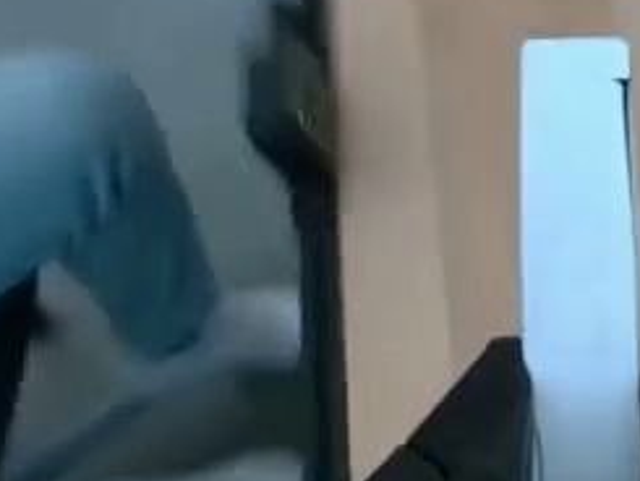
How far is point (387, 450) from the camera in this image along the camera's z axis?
334 mm

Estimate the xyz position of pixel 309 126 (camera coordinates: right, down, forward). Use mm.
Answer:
(-3, -49, 378)

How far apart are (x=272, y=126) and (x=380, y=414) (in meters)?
0.12

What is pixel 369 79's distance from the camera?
419 millimetres

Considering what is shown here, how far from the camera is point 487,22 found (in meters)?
0.41

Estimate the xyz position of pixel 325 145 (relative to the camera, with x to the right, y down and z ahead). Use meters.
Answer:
(0.004, -0.043, 0.390)

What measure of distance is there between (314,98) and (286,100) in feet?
0.11

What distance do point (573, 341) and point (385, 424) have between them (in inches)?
9.86

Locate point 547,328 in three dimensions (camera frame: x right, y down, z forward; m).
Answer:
(0.027, 0.010, 0.097)

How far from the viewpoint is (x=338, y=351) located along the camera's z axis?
0.36 metres

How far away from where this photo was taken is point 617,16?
39.0cm

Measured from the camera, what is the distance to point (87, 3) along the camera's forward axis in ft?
5.38

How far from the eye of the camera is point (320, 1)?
0.45 m

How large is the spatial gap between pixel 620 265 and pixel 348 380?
26.0cm

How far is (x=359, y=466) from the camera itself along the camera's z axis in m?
0.34

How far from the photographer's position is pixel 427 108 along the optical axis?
15.77 inches
